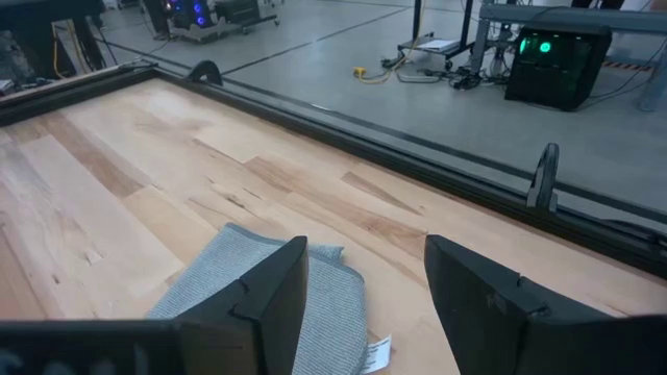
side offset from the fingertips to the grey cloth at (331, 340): left: 12 mm
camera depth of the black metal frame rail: 263 mm
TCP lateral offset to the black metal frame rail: right: 227 mm
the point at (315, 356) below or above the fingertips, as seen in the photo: below
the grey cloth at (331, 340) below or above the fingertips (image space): below
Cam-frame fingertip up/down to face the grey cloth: down
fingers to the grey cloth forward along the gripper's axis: 78 mm
